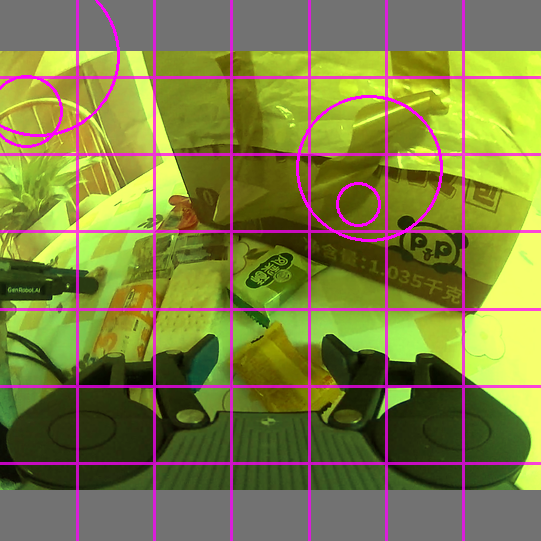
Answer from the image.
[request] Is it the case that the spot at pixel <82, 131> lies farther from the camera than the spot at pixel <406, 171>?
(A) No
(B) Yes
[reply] B
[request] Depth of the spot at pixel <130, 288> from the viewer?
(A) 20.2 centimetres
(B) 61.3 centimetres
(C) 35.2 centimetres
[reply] A
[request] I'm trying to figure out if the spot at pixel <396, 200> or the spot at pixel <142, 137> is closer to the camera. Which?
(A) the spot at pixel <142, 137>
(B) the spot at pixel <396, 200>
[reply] B
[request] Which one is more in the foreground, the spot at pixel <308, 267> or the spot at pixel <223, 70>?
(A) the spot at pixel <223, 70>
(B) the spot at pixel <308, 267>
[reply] A
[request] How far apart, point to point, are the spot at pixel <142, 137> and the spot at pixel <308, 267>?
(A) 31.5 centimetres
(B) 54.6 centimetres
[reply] B
